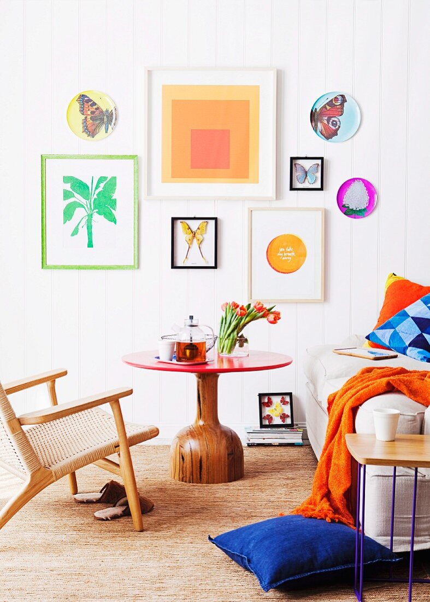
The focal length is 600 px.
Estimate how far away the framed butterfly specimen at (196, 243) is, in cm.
360.7
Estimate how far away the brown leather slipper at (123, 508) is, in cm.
246.3
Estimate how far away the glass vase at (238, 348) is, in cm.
291.0
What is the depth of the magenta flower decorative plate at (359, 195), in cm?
360.2
